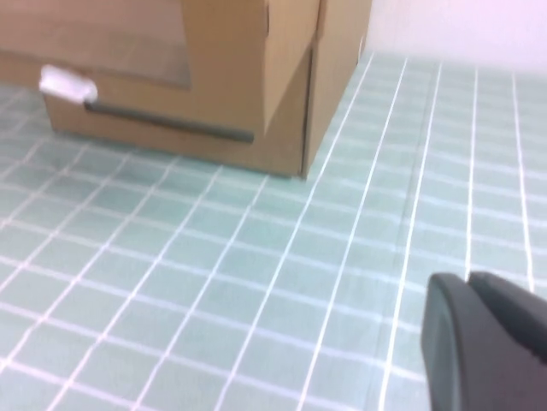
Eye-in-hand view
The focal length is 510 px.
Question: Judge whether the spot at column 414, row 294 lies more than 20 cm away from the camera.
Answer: yes

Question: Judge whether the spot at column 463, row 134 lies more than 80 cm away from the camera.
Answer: no

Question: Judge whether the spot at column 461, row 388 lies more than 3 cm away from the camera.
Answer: yes

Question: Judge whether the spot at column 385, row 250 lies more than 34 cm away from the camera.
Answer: yes

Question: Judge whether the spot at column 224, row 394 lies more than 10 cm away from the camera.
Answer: yes

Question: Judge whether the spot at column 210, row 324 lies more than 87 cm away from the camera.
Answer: no

